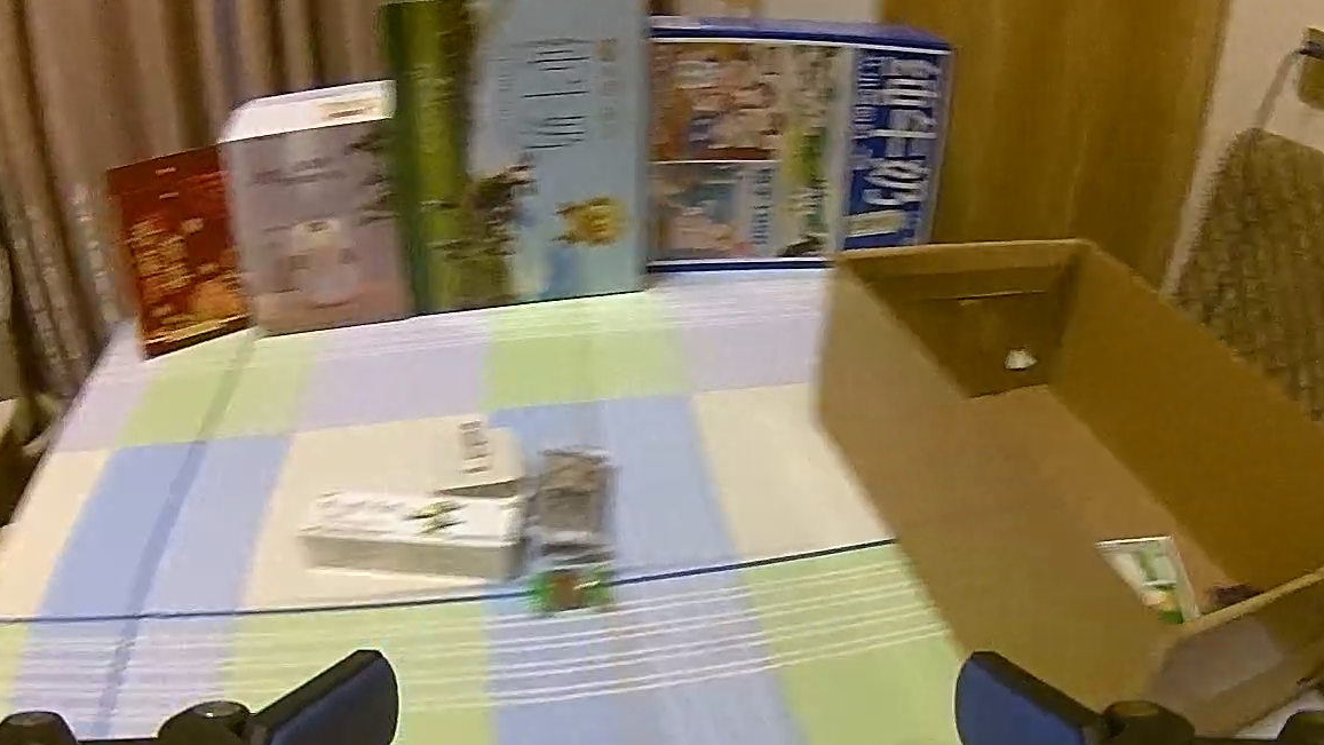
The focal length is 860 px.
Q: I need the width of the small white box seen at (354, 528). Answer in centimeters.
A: Around 4.4cm
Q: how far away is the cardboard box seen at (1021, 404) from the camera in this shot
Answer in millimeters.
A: Around 618mm
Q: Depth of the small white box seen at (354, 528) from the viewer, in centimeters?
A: Around 45.7cm
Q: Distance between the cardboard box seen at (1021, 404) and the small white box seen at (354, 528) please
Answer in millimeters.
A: Around 479mm
